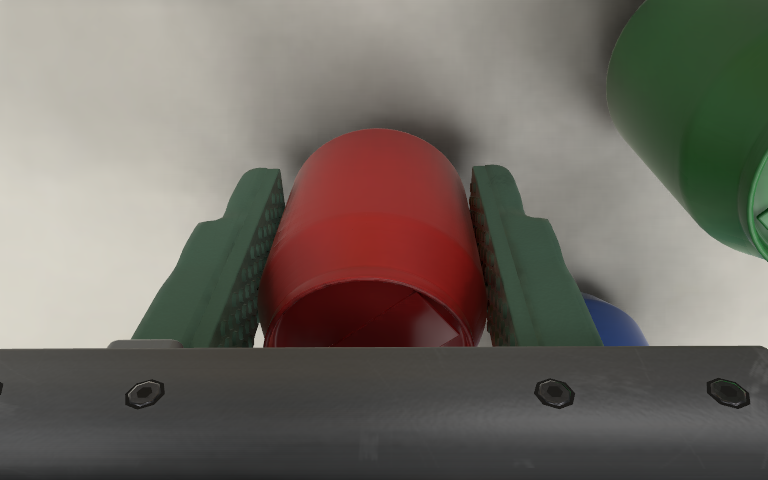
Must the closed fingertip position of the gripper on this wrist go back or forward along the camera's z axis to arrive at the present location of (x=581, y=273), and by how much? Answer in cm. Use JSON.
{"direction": "forward", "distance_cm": 3.2}

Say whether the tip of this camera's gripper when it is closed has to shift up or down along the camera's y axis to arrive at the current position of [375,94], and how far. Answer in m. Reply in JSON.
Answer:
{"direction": "up", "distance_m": 0.029}

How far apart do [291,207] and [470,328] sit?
0.169ft

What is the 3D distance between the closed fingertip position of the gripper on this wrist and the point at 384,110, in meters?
0.03

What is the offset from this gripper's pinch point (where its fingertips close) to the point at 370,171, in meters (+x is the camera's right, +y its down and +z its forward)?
(-0.001, -0.004, -0.030)

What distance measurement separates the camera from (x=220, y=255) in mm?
121

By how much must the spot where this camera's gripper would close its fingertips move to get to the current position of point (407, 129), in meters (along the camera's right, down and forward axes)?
(0.009, -0.021, 0.006)

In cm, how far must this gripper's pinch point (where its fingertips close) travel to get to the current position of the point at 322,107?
3.1

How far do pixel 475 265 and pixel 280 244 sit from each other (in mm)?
42

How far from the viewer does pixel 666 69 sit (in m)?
0.12

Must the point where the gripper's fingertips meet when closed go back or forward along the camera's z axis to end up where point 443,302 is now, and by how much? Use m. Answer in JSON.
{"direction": "back", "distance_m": 0.055}

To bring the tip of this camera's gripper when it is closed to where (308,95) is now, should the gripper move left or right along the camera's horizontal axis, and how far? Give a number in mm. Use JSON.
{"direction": "left", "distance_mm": 19}

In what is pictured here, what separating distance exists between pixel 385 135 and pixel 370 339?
60 mm

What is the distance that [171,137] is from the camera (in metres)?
0.17

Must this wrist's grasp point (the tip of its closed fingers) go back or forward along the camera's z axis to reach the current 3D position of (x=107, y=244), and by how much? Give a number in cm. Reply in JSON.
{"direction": "forward", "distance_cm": 3.0}

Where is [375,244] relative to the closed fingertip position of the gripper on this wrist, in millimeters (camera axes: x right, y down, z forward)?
(0, 13, -51)

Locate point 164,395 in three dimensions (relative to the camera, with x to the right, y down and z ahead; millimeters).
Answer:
(-27, 19, 72)

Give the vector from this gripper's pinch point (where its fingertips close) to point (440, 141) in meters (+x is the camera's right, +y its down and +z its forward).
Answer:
(0.019, -0.017, 0.008)

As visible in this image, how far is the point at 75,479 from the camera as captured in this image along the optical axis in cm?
6.4

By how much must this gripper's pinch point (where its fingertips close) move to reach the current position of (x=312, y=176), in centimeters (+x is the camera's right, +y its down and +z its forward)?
(-1.6, -0.4, -2.0)
